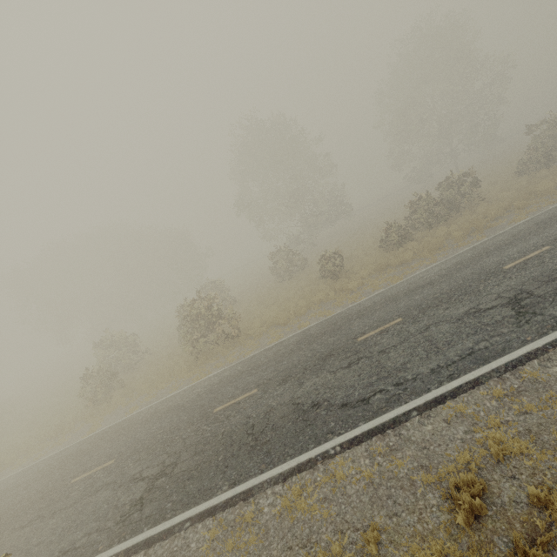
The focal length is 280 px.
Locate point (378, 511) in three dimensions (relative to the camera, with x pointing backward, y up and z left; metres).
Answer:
(-4.96, -4.15, -1.78)

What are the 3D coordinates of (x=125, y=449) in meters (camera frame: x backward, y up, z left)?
(-10.58, -6.50, 5.80)

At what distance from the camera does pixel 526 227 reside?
12516 mm

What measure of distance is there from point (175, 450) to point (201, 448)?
3.88 feet

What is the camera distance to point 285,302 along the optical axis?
19.5 m

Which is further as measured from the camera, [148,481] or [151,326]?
[151,326]

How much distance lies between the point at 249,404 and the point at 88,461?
24.2 ft

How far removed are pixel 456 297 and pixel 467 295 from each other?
1.11ft

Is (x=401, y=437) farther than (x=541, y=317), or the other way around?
(x=541, y=317)

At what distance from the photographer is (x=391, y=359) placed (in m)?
8.30

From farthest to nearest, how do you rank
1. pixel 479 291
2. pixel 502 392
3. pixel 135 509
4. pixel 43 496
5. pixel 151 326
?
pixel 151 326 → pixel 43 496 → pixel 479 291 → pixel 135 509 → pixel 502 392

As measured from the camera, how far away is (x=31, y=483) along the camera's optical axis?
458 inches

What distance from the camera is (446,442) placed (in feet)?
18.1

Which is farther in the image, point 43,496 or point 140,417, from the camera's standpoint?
point 140,417

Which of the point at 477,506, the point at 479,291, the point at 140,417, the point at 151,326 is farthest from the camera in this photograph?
the point at 151,326

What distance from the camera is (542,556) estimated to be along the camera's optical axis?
11.2 feet

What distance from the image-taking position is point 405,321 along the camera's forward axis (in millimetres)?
9797

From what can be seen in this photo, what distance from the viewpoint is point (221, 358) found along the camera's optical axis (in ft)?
51.7
